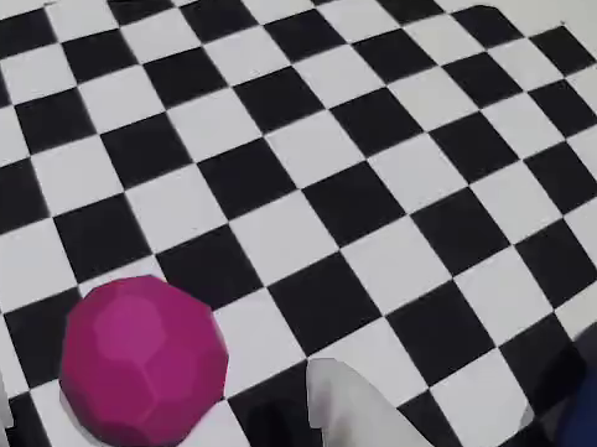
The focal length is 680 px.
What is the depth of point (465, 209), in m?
0.166
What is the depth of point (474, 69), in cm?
19.1
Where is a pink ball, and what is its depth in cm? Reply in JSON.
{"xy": [144, 367], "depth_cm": 11.8}
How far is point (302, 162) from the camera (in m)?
0.176
